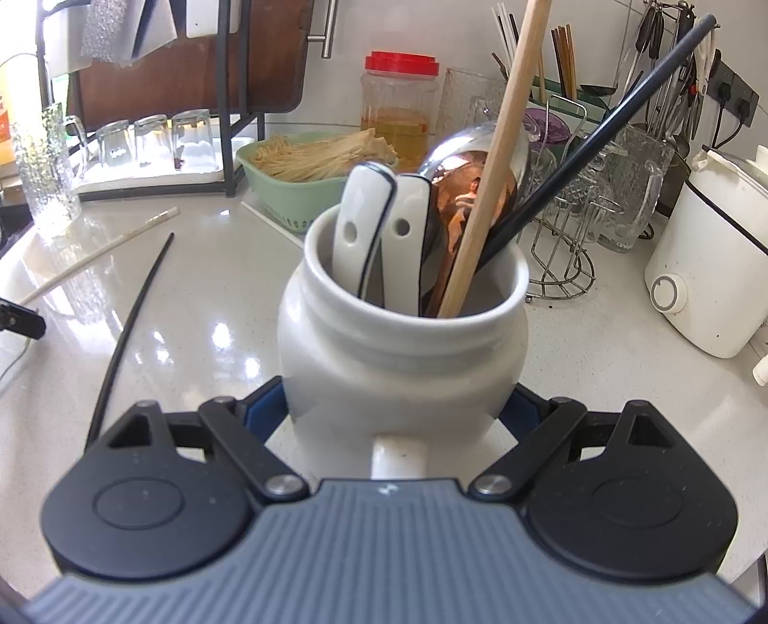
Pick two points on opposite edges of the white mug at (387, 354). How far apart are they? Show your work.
True span ≈ 6.6 cm
Edges: (278, 332), (516, 381)
Span in pixels = √((516 − 278)² + (381 − 332)²) = 243 px
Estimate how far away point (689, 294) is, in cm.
25.7
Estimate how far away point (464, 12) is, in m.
0.362
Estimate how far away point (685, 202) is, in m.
0.260
